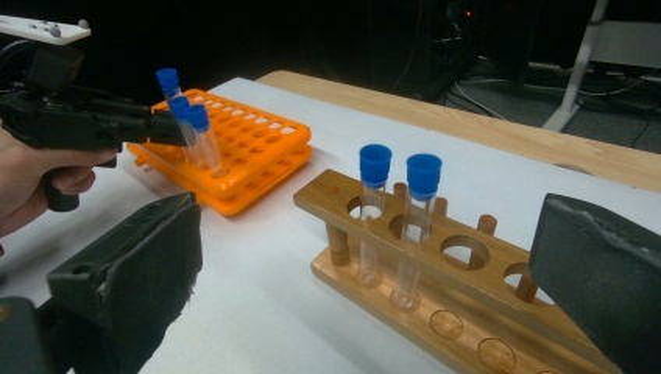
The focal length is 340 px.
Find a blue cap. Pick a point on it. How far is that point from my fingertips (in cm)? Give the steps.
Where the fingertips would meet: at (356, 206), depth ≈ 11.2 cm
Blue cap: at (374, 151), depth ≈ 17.3 cm
Ahead = object depth - fingertip depth = 17.3 - 11.2 = 6.1 cm
Right of the fingertips ≈ 1.4 cm
Down from the fingertips ≈ -2.4 cm
Distance = √(ahead² + right² + down²) = √(6.1² + 1.4² + (-2.4)²) = 6.7 cm
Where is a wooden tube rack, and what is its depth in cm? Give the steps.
Position in the image: (480, 323)
Edge pixels: (416, 342), (495, 226)
Size in pixels = √((495 - 416)² + (342 - 226)²) = 140 px
Physical size ≈ 8.6 cm
Depth = focal length × physical size / size in pixels = 340 × 8.6 / 140 = 20.9 cm
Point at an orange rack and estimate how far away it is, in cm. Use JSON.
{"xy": [265, 147], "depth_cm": 33.8}
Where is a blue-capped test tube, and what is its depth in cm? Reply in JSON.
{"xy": [423, 162], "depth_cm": 15.9}
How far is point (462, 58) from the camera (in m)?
1.855
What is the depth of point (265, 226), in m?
0.321
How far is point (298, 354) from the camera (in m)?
0.223
